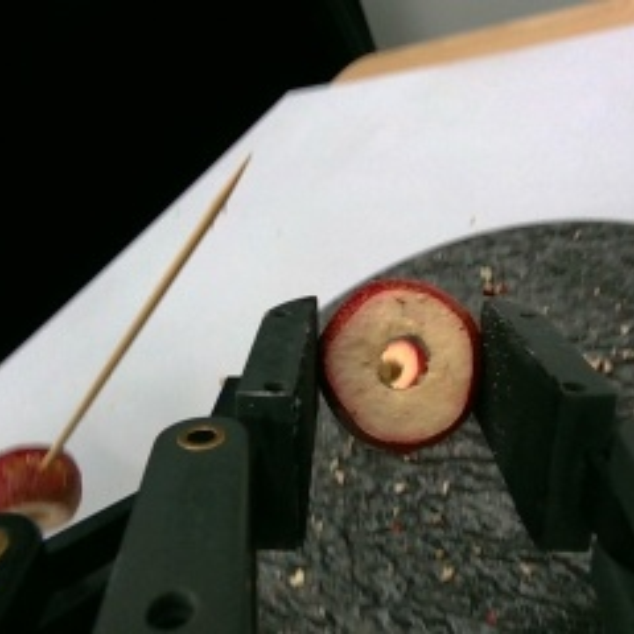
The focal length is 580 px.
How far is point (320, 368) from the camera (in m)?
0.10
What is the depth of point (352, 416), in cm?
9.8
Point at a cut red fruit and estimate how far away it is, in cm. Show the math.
Pixel: (397, 339)
Edges: (398, 281), (398, 450)
Span in the image = 450 - 281 = 169 px
Actual span ~ 2.9 cm
Depth = focal length * actual span / span in the image = 580 * 2.9 / 169 = 10.0 cm
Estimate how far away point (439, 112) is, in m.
0.38
